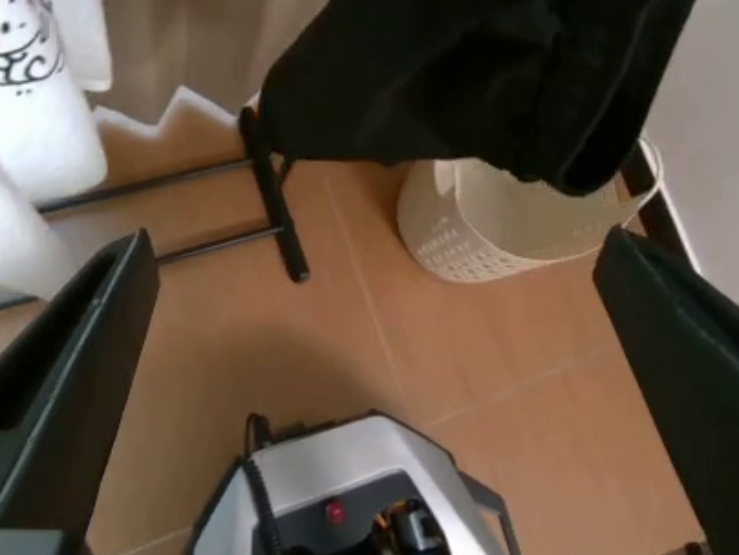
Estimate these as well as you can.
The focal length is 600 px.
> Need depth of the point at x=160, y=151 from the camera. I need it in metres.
Around 1.26 m.
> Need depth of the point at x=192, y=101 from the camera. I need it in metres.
Around 1.30 m.
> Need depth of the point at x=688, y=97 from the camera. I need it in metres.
Around 1.44 m.
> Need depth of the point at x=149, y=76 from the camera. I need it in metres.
Around 1.03 m.
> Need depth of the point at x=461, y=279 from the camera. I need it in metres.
Around 1.36 m.
